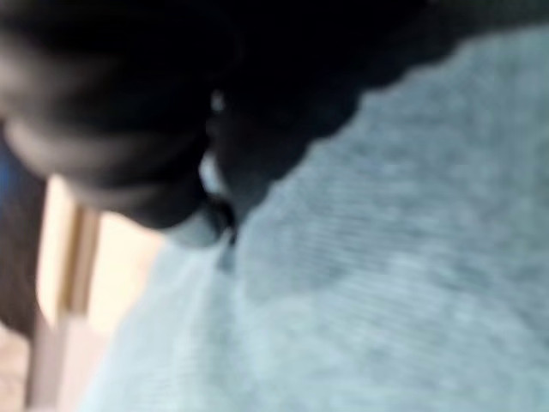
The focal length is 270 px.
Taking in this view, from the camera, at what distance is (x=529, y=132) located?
0.233ft

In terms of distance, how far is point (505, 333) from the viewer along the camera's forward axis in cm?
6.2

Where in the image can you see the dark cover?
[112,129]

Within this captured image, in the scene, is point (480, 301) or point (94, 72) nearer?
point (94, 72)

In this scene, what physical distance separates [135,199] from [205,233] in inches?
1.04

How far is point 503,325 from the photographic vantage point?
2.47 inches

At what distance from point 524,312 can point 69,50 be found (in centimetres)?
10.4

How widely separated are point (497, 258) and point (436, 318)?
0.021 meters

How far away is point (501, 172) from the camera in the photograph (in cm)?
7.2

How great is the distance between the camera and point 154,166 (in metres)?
0.061

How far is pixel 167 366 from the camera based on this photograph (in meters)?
0.094

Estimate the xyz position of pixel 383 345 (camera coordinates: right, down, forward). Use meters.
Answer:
(0.032, 0.033, 0.071)

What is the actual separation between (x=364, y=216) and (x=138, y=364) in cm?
10.0

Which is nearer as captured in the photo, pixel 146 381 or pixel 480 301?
pixel 480 301

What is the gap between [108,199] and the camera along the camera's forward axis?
0.214 ft

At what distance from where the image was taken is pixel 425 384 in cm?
6.5

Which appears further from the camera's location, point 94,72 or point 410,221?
point 410,221

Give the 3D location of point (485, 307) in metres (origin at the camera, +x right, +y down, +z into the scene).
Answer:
(0.054, 0.021, 0.065)
